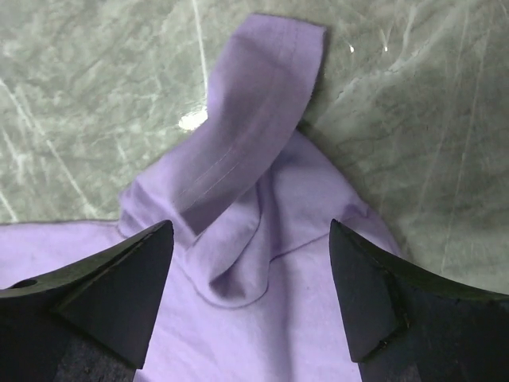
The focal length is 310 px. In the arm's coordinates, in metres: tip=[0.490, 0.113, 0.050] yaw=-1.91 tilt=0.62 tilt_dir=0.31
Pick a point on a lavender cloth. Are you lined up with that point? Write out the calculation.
Lavender cloth: at (250, 195)
Where the gripper would land if it went straight down: (270, 206)
Offset right in the picture ≈ -0.009 m
Offset up in the picture ≈ 0.007 m
Picture right, in the arm's axes = (cos(yaw), sin(yaw)) = (cos(-1.91), sin(-1.91)) = (-0.333, -0.943)
Picture up, in the arm's axes = (-sin(yaw), cos(yaw)) = (0.943, -0.333)
Move = offset right × picture right + offset up × picture up = -0.009 × (-0.333, -0.943) + 0.007 × (0.943, -0.333) = (0.010, 0.006) m
New position = tip + move = (0.490, 0.113) + (0.010, 0.006) = (0.500, 0.119) m
Distance to move = √(0.010² + 0.006²) = 0.012 m
Lined up (within 0.02 m)? 0.012 < 0.02, so yes
